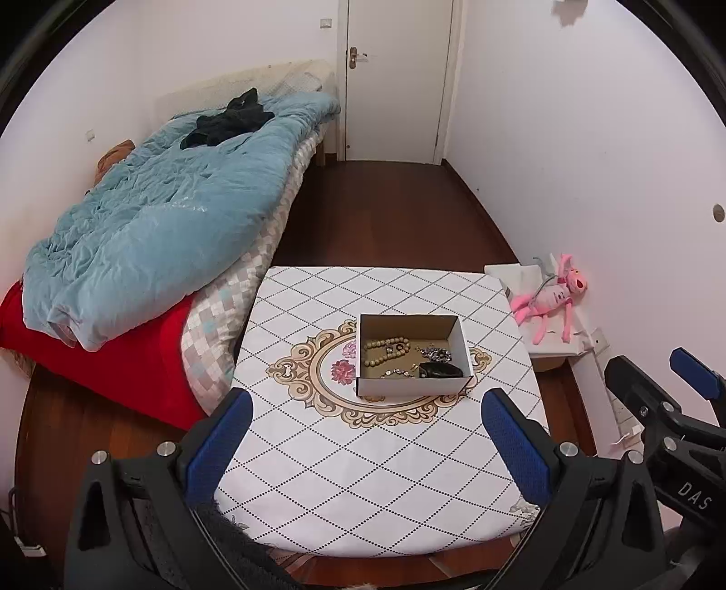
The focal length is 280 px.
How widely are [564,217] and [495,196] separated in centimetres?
64.3

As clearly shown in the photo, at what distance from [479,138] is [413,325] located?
66.30 inches

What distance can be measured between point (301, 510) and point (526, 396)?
1.421 feet

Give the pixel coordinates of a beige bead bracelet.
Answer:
[389,347]

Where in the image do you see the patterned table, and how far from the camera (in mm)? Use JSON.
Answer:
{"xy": [363, 477], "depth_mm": 358}

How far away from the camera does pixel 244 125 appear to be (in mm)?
1165

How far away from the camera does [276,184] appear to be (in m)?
0.735

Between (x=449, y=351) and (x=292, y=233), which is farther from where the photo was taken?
(x=292, y=233)

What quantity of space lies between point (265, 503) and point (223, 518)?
7.5 cm

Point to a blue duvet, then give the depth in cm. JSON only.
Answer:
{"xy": [150, 236], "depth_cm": 42.9}

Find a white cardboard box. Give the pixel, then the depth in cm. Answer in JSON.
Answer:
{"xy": [411, 386], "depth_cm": 41.6}

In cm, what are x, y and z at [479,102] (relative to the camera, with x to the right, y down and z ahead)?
(75.8, -136.7, 135.7)

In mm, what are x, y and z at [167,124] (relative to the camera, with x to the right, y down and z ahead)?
(-1390, -1295, 1259)

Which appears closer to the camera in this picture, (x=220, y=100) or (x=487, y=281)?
(x=487, y=281)

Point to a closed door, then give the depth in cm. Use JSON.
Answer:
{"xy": [399, 77], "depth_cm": 161.5}

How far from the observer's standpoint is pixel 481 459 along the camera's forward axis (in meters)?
0.373

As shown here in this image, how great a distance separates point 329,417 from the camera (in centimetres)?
41.9

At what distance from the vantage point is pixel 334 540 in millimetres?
290

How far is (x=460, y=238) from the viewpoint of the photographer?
1.501 meters

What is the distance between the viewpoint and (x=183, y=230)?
0.471 metres

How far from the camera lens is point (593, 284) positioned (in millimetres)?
748

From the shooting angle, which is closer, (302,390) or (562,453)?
(562,453)

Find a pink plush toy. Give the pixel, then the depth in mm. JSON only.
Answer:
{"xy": [556, 297], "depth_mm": 845}
